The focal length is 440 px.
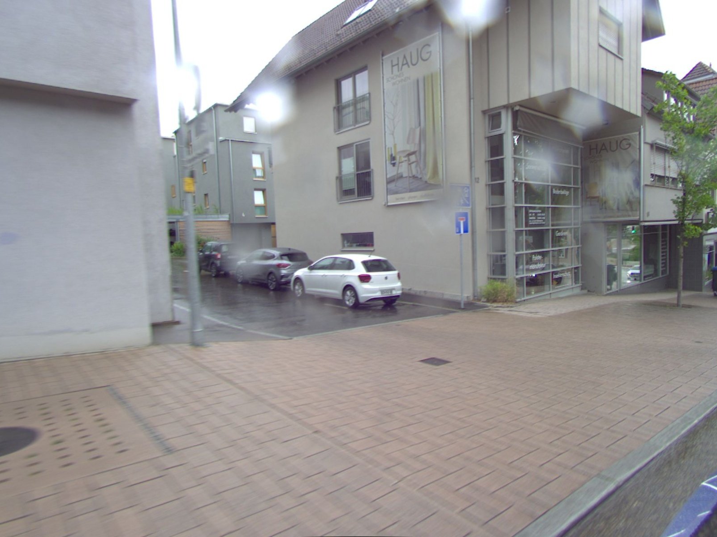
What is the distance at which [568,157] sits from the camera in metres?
18.0

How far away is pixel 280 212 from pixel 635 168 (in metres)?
15.0

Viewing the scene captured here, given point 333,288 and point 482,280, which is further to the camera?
point 482,280

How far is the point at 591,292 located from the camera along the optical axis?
54.9ft

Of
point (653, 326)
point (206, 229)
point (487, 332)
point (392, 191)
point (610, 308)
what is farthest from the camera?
point (206, 229)

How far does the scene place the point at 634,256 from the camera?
21.8m

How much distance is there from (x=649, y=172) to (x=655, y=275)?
33.0ft

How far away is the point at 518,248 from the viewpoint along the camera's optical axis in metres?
14.8

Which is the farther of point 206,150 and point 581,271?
point 581,271

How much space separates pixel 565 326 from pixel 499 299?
3847mm

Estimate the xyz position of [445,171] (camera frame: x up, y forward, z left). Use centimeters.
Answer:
(293, 1396, -274)

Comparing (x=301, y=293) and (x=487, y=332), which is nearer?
(x=487, y=332)

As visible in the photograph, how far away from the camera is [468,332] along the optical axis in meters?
9.02

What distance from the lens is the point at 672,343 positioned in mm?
8139

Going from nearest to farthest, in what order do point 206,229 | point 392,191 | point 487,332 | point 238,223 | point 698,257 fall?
point 487,332, point 392,191, point 698,257, point 206,229, point 238,223

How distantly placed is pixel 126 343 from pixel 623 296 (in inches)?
634

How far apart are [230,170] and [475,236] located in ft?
84.3

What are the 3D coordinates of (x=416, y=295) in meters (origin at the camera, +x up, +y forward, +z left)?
(-0.84, 14.60, -1.91)

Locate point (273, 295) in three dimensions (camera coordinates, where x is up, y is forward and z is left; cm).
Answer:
(-92, 1607, 309)

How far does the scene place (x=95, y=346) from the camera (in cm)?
625

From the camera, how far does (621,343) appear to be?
7989mm

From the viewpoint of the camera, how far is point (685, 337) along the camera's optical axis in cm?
888

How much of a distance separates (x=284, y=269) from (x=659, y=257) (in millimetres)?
19963
